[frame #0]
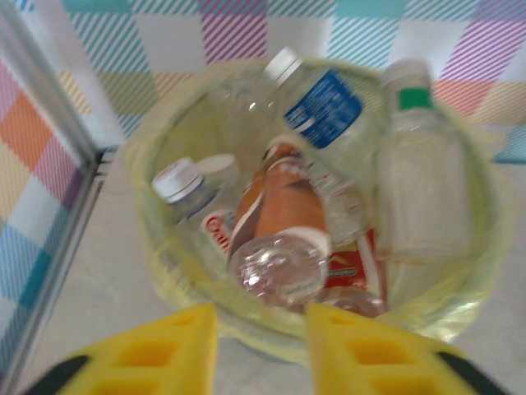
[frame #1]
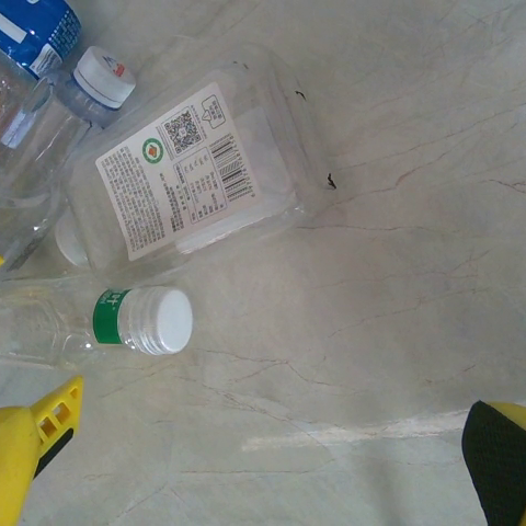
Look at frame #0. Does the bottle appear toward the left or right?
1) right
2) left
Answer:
1
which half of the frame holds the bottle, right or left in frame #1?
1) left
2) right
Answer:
1
